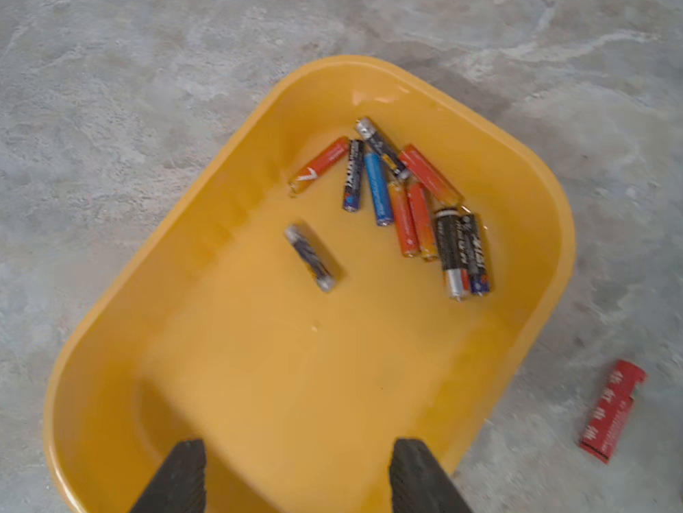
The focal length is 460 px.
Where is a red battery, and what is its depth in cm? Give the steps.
Pixel: (612, 409)
Endpoints: (592, 455), (632, 363)
Apparent span = √((632 − 592)² + (455 − 363)²) = 100 px
Actual span ≈ 4.8 cm
Depth = focal length × actual span ÷ apparent span = 460 × 4.8 ÷ 100 = 22.1 cm
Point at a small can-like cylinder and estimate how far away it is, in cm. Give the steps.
Pixel: (355, 144)
Endpoints: (350, 211), (357, 140)
Apparent span = √((357 − 350)² + (211 − 140)²) = 71 px
Actual span ≈ 4.2 cm
Depth = focal length × actual span ÷ apparent span = 460 × 4.2 ÷ 71 = 27.2 cm
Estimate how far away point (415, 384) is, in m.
0.26
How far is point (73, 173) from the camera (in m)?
0.34
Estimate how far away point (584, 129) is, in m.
0.29
